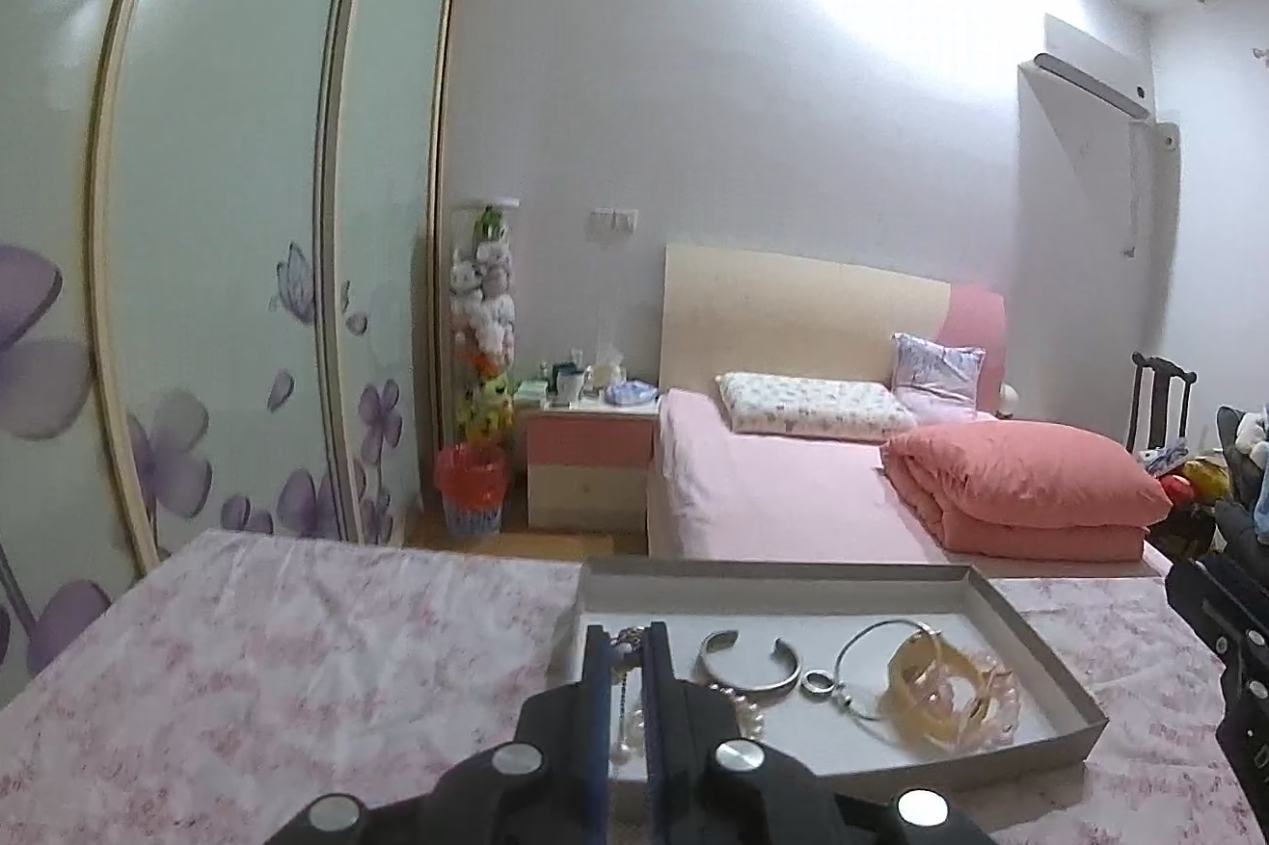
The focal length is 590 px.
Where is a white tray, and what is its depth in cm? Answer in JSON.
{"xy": [812, 607], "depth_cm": 42.7}
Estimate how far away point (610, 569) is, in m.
0.43
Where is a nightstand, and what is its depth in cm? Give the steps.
Pixel: (592, 450)
Opposite edges: (587, 530), (592, 400)
Apparent size = sqrt((592 - 587)^2 + (530 - 400)^2) = 130 px
True size ≈ 46.0 cm
Distance = focal length * true size / apparent size = 590 * 46.0 / 130 = 208.8 cm
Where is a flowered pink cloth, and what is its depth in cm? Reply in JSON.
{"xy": [266, 676], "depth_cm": 31.7}
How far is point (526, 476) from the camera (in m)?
2.15
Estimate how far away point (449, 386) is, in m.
2.08
